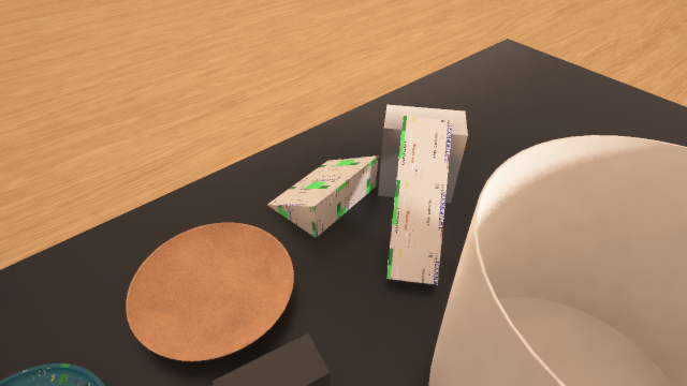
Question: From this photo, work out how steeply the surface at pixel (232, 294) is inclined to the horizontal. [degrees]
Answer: 0

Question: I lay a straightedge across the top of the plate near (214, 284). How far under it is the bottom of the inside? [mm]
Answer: 19

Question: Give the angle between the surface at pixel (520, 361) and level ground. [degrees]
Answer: 90

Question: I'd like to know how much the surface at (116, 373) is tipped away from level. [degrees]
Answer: 0

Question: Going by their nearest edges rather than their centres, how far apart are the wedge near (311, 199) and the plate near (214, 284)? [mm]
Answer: 42

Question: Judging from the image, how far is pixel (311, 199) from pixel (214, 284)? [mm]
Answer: 140

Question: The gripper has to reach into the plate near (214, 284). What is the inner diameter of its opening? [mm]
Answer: 161

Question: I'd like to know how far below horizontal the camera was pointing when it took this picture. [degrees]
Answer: 43

